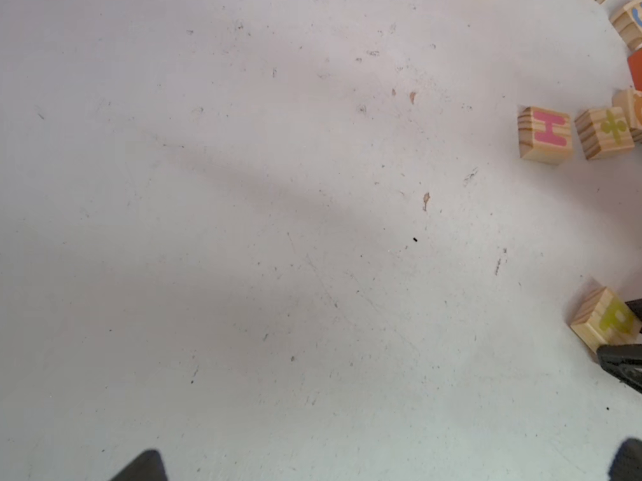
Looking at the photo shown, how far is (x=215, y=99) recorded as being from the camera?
235 millimetres

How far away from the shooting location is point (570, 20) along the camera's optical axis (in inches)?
11.72

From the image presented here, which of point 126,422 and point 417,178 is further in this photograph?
point 417,178

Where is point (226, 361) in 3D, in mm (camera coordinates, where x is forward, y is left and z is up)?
(206, 42, -52)

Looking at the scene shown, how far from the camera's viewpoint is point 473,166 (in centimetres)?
25.4

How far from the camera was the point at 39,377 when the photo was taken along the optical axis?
19.3cm

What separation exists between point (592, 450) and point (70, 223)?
0.290 metres

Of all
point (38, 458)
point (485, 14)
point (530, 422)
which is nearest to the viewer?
point (38, 458)

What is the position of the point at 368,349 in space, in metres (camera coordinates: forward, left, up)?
(0.218, -0.025, -0.052)

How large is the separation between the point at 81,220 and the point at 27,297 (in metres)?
0.037

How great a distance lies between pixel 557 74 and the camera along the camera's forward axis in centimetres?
28.3

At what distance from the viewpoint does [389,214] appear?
0.237 meters

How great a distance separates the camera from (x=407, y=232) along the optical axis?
0.236 m

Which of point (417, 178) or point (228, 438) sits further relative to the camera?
point (417, 178)

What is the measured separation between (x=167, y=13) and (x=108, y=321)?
0.508 feet

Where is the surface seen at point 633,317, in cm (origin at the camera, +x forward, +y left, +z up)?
(23.2, -18.4, -4.3)

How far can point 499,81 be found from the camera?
27.2cm

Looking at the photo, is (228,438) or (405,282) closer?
(228,438)

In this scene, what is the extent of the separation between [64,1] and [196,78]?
0.239 feet

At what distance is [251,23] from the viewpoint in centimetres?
24.9

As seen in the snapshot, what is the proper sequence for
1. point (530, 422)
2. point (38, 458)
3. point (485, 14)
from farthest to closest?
point (485, 14) → point (530, 422) → point (38, 458)

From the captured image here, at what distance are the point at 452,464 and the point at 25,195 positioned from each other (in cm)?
23.4

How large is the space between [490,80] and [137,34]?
0.693 ft
